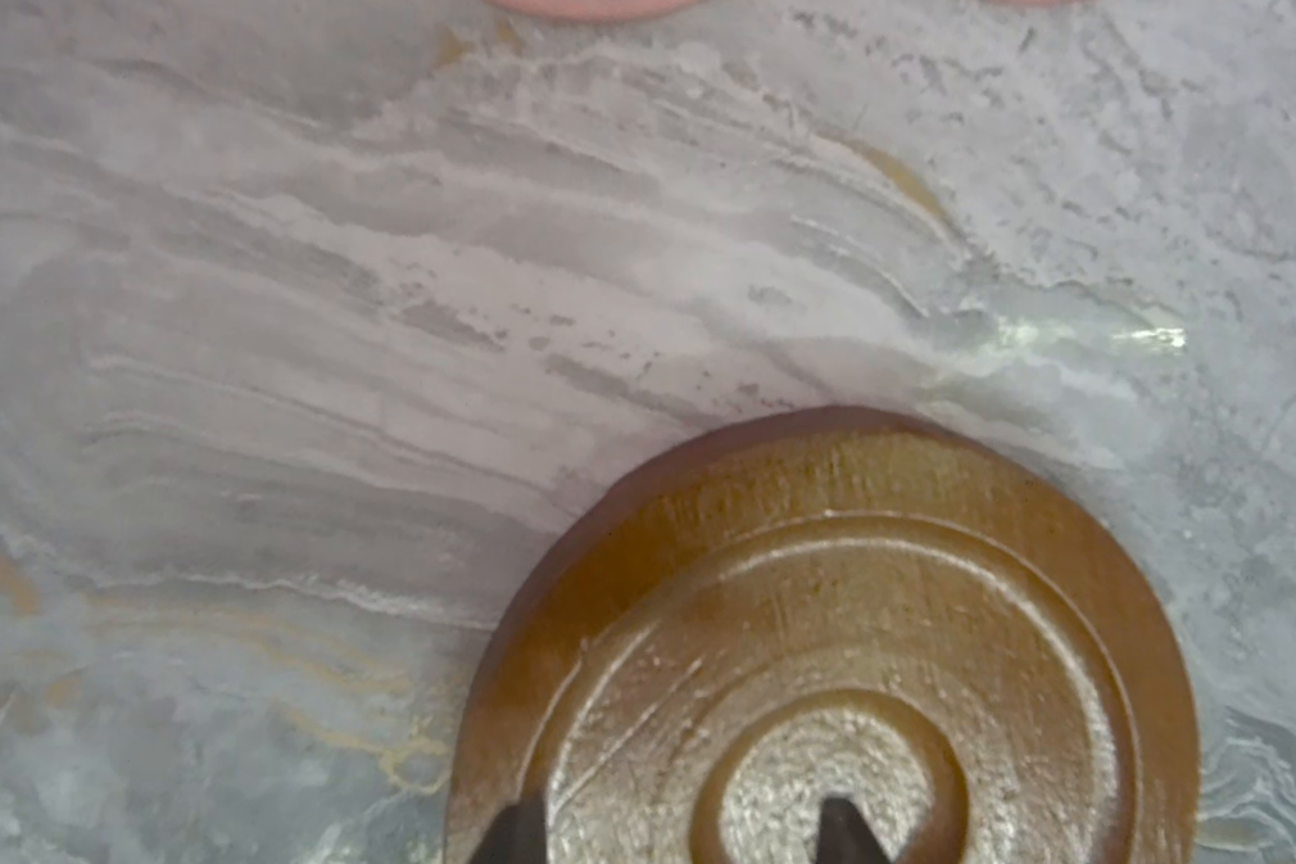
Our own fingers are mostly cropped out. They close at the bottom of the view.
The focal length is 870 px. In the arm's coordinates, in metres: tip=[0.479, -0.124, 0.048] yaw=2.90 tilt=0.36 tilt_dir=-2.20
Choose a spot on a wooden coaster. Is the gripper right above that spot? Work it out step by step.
Wooden coaster: pixel (832, 609)
Spot straight below the gripper: (658, 723)
Error right in the image ~ 0.024 m
Error up in the image ~ 0.014 m
Image right, in the arm's axes = (cos(yaw), sin(yaw)) = (cos(2.90), sin(2.90)) = (-0.971, 0.239)
Image up, in the arm's axes = (-sin(yaw), cos(yaw)) = (-0.239, -0.971)
Move = error right * image right + error up * image up = 0.024 * (-0.971, 0.239) + 0.014 * (-0.239, -0.971) = (-0.027, -0.008) m
Target = tip + move = (0.479, -0.124) + (-0.027, -0.008) = (0.452, -0.132) m
Length of the move = sqrt((-0.027)**2 + (-0.008)**2) = 0.028 m
Lined up (within 0.02 m)? 0.028 >= 0.02, so no
